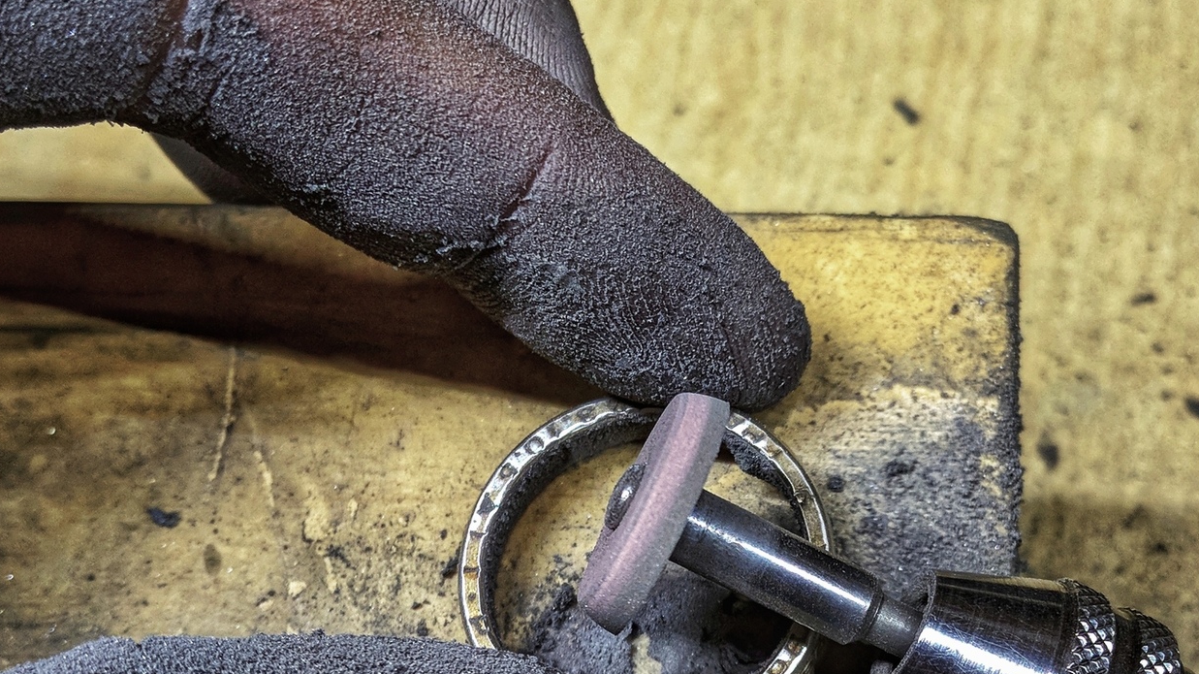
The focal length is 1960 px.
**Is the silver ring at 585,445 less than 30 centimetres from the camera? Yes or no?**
yes

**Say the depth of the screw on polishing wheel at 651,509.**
10.4 centimetres

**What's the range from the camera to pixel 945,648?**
10.8 centimetres

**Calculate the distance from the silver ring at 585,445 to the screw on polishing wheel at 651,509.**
1.9 centimetres

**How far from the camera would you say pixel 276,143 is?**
11.1 centimetres

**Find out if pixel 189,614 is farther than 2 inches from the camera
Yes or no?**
yes

